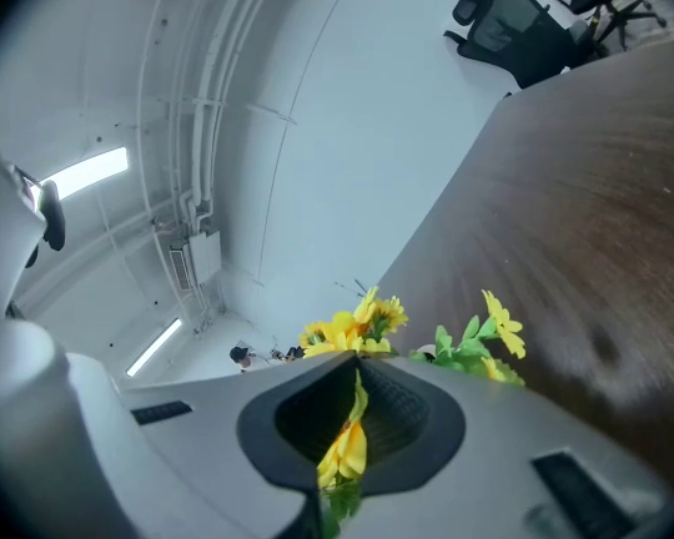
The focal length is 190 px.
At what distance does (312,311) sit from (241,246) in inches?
61.61

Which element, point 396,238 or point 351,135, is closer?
point 351,135

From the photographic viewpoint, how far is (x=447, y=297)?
285 millimetres

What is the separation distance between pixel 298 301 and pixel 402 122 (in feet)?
9.232

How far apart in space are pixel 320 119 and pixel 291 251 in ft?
5.345

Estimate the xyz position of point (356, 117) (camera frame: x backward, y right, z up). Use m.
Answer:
(-1.313, 0.143, 1.293)

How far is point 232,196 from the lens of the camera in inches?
92.49

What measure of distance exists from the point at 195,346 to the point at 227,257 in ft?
7.346

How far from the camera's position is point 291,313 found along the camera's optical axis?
135.74 inches

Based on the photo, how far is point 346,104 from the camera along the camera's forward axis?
1.269 metres

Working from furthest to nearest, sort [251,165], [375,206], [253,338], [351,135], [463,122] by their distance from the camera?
[253,338] > [251,165] > [375,206] > [351,135] > [463,122]

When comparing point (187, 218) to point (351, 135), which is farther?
point (187, 218)

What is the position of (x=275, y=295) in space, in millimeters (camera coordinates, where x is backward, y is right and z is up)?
(-3280, -1091, -457)

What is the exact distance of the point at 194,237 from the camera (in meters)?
2.167

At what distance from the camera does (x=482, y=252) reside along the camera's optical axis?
23.8cm

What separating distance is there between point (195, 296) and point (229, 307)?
114.3 cm

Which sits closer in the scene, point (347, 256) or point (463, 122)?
point (463, 122)

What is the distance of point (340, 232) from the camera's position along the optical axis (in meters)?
2.068

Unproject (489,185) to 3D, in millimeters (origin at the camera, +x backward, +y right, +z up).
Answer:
(-279, 299, 162)

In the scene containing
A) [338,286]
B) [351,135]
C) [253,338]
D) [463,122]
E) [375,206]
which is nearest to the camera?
[463,122]

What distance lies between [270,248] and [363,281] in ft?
4.608

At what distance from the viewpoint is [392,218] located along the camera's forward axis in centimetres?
174.7

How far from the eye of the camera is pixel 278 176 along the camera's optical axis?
1929 millimetres
